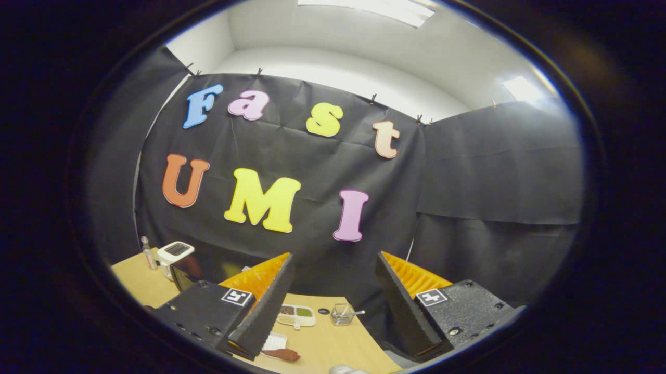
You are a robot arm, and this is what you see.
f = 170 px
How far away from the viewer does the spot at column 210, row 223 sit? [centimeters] 65.3
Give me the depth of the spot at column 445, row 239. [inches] 27.3
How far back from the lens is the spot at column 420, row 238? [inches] 33.6
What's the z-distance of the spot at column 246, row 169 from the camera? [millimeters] 753
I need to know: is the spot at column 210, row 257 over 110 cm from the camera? No
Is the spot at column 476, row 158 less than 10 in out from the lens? No
